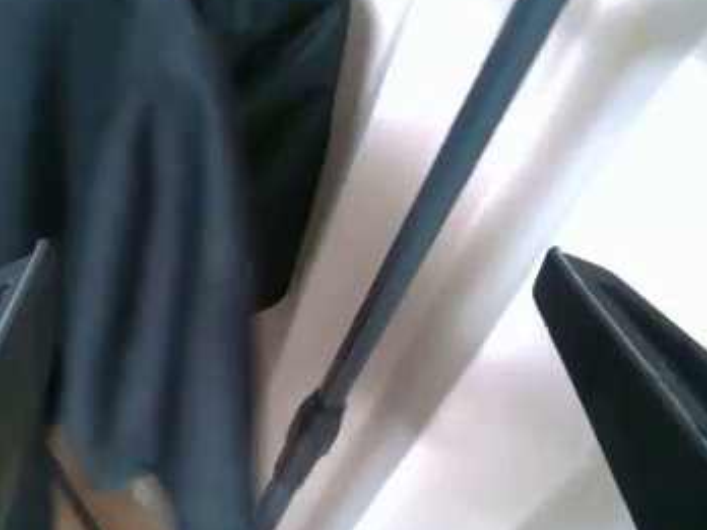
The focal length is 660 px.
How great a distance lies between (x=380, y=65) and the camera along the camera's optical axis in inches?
22.88

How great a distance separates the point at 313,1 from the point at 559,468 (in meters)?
0.456

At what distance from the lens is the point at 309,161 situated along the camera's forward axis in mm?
614

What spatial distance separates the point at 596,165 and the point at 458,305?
0.176 meters

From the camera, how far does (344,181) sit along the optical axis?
64.1 centimetres

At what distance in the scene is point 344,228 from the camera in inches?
26.10

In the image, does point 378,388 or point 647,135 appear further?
point 378,388

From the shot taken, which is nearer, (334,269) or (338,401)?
(338,401)

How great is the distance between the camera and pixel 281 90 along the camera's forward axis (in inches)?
21.70

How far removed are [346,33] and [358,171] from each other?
12.8 centimetres

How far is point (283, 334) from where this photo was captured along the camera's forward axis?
2.597 feet

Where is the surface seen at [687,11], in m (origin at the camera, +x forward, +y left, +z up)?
(0.424, -0.192, 0.148)

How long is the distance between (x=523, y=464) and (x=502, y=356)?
4.79 inches

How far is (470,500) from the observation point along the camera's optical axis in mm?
704

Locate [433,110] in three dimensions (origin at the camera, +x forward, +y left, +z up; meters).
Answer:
(0.557, -0.062, 0.126)

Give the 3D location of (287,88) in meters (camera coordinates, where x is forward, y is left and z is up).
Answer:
(0.550, 0.056, 0.147)

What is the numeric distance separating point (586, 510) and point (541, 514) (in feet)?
0.160

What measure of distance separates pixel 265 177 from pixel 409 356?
231 millimetres

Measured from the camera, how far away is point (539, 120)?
51.1cm

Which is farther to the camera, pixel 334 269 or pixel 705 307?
pixel 334 269

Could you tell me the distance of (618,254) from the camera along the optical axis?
1.665 feet
